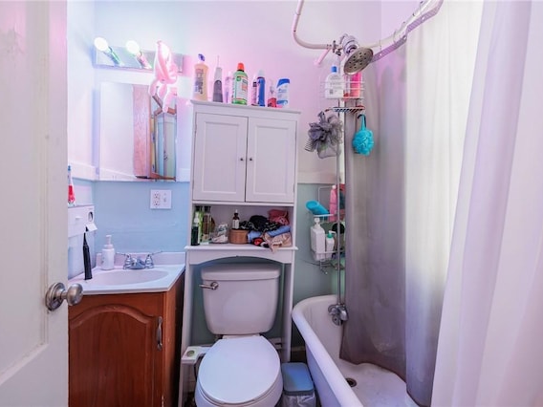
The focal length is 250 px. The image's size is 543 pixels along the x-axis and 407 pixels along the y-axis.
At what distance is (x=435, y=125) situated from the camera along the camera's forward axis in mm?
1057

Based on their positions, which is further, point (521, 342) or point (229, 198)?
point (229, 198)

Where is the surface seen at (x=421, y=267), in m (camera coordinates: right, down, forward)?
(0.68, 0.29, 1.10)

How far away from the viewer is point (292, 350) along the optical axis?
172cm

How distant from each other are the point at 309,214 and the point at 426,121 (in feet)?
2.97

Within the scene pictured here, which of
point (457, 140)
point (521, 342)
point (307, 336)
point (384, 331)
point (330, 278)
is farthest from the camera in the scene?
point (330, 278)

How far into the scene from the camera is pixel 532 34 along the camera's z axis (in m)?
0.47

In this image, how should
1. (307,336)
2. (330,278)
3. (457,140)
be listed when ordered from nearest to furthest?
(457,140) → (307,336) → (330,278)

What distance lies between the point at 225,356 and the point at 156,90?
62.1 inches

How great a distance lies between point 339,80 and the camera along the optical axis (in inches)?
56.0

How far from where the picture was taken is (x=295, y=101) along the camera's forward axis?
1.78m

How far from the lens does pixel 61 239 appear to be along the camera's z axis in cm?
64

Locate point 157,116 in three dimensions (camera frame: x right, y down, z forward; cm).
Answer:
(-72, -56, 163)

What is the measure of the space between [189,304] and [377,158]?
1407 mm

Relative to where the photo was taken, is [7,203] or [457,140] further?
[457,140]

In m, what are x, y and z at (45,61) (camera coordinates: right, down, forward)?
(-0.50, -0.32, 0.58)

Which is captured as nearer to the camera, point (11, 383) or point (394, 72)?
point (11, 383)

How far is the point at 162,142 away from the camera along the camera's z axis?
64.6 inches

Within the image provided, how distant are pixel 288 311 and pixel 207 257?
592 millimetres

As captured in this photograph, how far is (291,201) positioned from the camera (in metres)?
1.50

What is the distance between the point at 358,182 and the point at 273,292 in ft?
2.79

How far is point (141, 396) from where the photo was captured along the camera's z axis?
1.22 meters

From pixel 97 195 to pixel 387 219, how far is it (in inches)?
69.3
